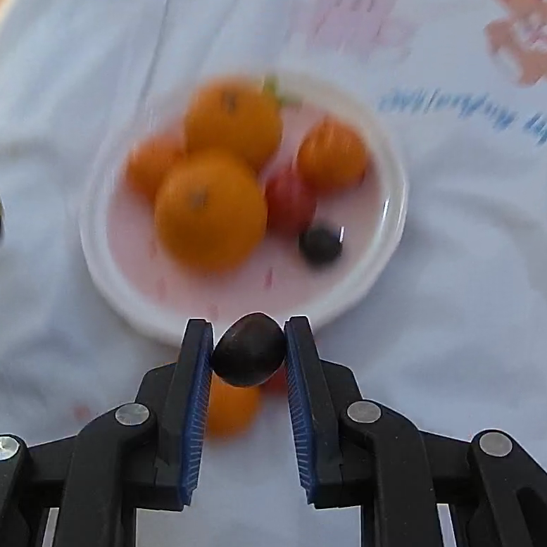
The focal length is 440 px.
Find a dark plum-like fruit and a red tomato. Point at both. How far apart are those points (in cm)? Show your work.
Dark plum-like fruit: pixel (250, 349), depth ≈ 11.7 cm
Red tomato: pixel (291, 194), depth ≈ 24.9 cm
Gap in the image plane ≈ 5.6 cm
Depth gap = 24.9 − 11.7 = 13.2 cm
Distance = √(gap in the image plane² + depth gap²) = √(5.6² + 13.2²) = 14.3 cm
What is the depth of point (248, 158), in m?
0.27
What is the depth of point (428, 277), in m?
0.22
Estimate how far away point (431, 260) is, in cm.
22.1
